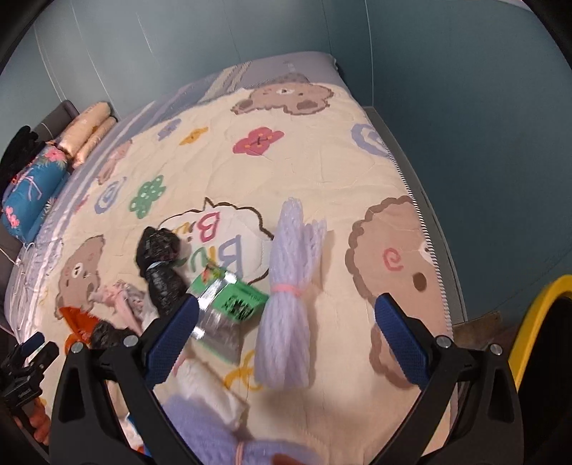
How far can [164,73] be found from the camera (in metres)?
1.113

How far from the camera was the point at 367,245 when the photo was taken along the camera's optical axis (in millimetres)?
198

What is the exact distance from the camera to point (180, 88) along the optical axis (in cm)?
118.0

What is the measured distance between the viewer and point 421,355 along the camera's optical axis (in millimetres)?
63

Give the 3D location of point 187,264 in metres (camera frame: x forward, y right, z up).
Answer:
(0.235, -0.116, -0.038)

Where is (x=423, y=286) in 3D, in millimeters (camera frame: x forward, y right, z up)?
(164, 121, -48)

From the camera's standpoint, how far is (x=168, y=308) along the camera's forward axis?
19.2 cm

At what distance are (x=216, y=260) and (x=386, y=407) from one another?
0.711ft

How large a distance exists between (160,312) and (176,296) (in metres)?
0.027

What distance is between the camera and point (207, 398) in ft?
0.430

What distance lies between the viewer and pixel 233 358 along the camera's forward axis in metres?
0.166

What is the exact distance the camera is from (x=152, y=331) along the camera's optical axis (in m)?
0.071

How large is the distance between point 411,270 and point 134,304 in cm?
30.3

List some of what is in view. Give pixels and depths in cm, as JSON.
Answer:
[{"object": "green-and-silver packet", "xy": [232, 304], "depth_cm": 17.3}]

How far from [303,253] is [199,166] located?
0.265m

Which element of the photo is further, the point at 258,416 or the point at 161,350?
the point at 258,416

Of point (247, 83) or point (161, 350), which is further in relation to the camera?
point (247, 83)

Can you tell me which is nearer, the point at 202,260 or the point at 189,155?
the point at 202,260
